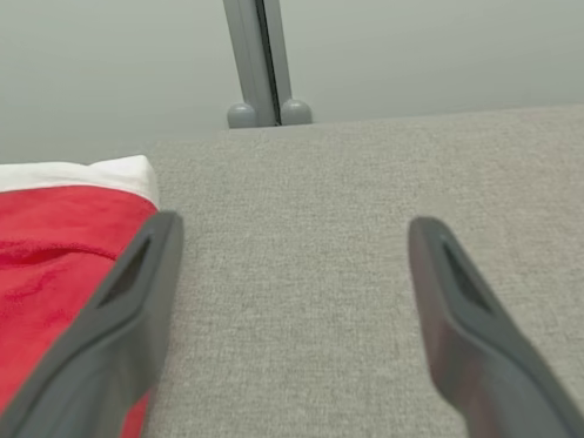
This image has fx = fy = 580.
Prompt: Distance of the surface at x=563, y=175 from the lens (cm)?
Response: It's roughly 33.9 cm from the lens.

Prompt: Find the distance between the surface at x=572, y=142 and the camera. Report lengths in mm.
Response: About 368 mm from the camera.

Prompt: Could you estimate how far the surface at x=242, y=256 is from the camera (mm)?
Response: Roughly 310 mm.

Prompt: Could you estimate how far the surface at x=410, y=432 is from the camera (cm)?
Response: Somewhere near 22.1 cm.

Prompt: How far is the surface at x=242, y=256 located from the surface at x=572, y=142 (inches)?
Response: approx 9.0 in

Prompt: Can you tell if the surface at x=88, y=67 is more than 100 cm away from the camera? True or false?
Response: false

